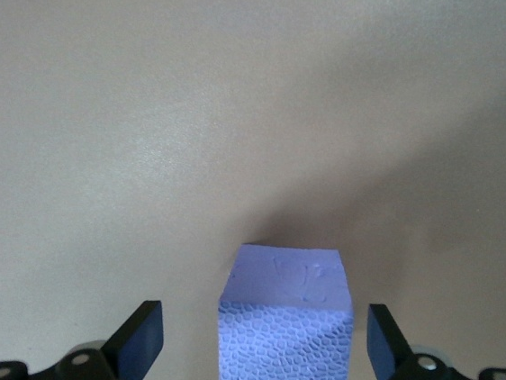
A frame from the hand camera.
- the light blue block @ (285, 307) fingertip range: 21mm
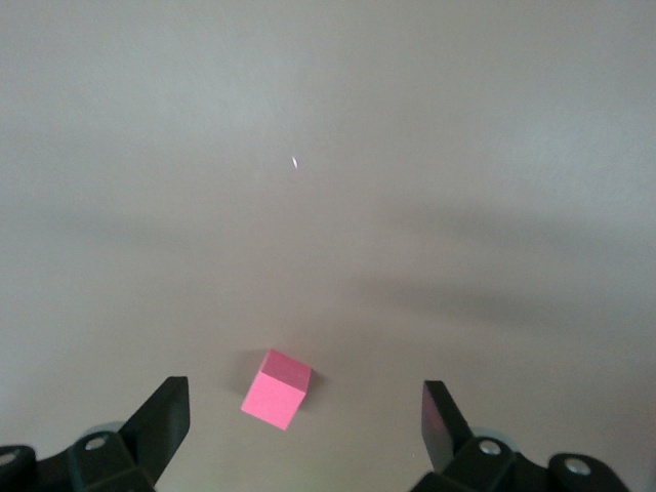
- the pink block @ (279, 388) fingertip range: 331mm
